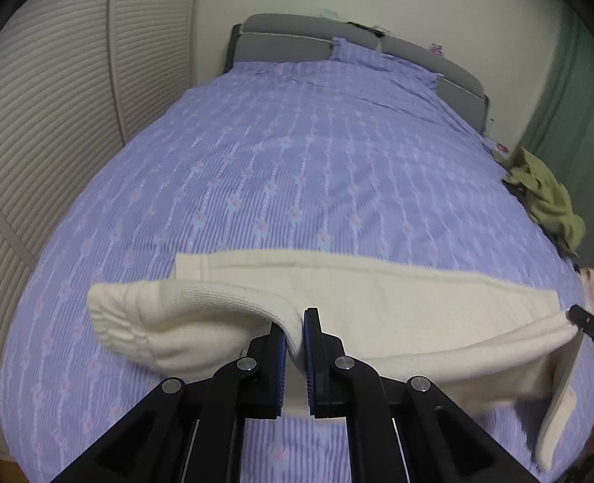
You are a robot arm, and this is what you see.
Out of the purple patterned cover located at (x=298, y=162) and point (x=317, y=229), the one further from the camera is the purple patterned cover located at (x=298, y=162).
In this image, the depth of point (x=484, y=216) is roughly 0.51 metres.
Point (x=276, y=141) has a depth from the camera of 0.54 metres.
